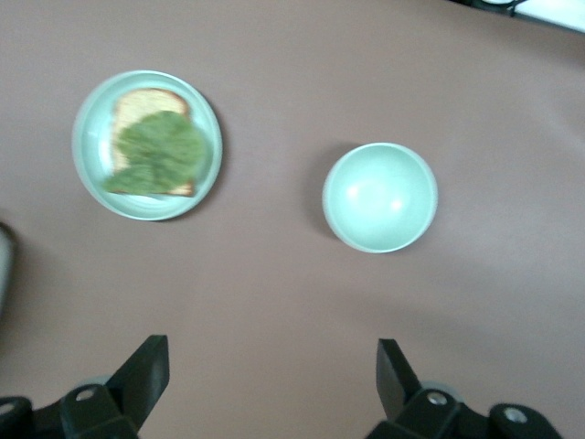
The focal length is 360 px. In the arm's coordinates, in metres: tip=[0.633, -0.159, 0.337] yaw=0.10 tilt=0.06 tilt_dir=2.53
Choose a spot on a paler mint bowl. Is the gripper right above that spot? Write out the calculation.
Paler mint bowl: at (379, 196)
Where the gripper would land: (299, 255)
Offset right in the image ≈ 0.113 m
Offset up in the image ≈ 0.080 m
Image right, in the arm's axes = (cos(yaw), sin(yaw)) = (cos(0.10), sin(0.10)) = (0.995, 0.100)
Image up, in the arm's axes = (-sin(yaw), cos(yaw)) = (-0.100, 0.995)
Move = offset right × image right + offset up × image up = 0.113 × (0.995, 0.100) + 0.080 × (-0.100, 0.995) = (0.104, 0.091) m
Target = tip + move = (0.633, -0.159) + (0.104, 0.091) = (0.737, -0.068) m
Length of the move = √(0.104² + 0.091²) = 0.138 m
Lined up (within 0.02 m)? 0.138 ≥ 0.02, so no
